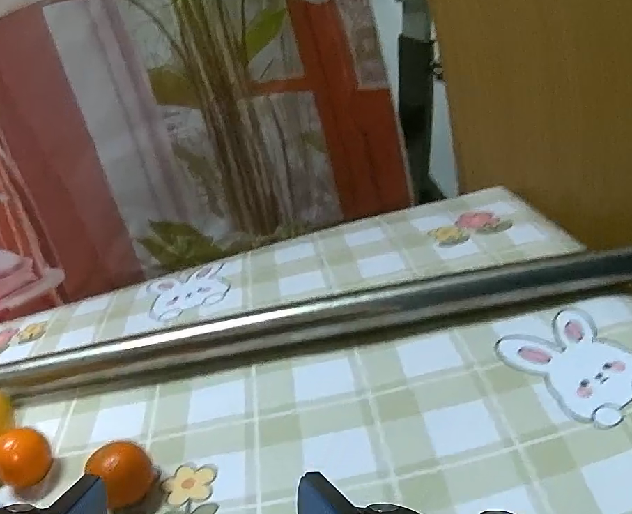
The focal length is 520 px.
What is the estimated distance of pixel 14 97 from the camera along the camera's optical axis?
0.554 m

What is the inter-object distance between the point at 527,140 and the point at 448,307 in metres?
0.239

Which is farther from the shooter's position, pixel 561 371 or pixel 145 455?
pixel 561 371

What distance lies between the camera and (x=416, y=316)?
32.2cm

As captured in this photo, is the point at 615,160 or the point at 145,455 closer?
the point at 145,455

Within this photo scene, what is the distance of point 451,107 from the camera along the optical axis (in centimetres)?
52.6

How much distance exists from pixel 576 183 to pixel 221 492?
0.404 metres

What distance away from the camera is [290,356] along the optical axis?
12.86 inches

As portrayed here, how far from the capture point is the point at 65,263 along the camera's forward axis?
0.660 m

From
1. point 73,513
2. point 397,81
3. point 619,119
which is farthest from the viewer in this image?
point 397,81

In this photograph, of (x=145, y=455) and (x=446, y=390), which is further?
(x=446, y=390)

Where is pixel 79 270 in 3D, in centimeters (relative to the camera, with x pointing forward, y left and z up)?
(67.0, 32.4, -1.2)

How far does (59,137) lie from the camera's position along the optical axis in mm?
592

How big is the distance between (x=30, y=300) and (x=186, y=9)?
1.496ft

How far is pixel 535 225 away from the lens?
43.1cm

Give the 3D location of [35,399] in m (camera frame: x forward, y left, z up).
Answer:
(0.333, 0.205, -0.101)

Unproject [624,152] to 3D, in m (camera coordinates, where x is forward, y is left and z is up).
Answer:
(0.391, -0.272, 0.103)

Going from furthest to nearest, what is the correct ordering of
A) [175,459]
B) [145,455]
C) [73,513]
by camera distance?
1. [175,459]
2. [145,455]
3. [73,513]

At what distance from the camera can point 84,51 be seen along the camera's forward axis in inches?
21.94

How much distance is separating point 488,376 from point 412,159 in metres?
0.736

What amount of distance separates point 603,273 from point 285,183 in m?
0.437

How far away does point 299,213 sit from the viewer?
2.270 feet

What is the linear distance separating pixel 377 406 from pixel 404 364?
0.124ft
